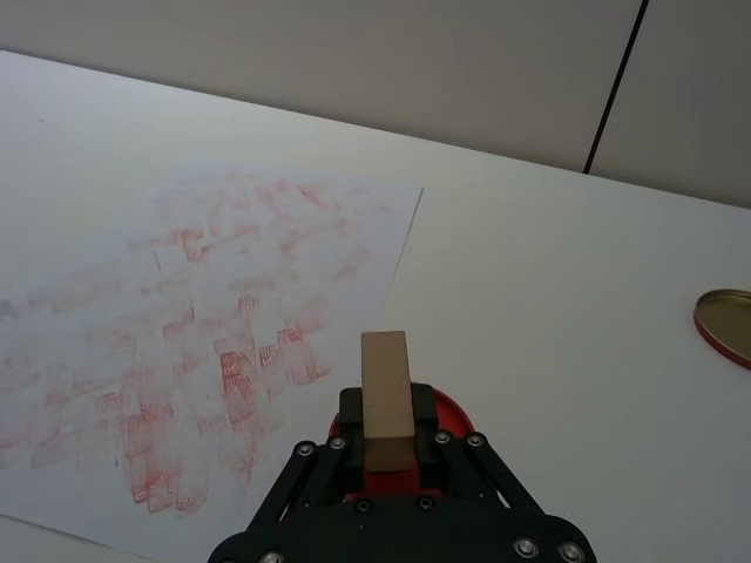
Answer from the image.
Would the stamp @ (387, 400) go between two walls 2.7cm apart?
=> Yes.
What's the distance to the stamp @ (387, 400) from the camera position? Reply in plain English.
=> The stamp @ (387, 400) lies at roughly 16.3cm from the camera.
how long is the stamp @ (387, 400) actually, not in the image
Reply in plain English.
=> The longest visible dimension of the stamp @ (387, 400) is 5.0cm.
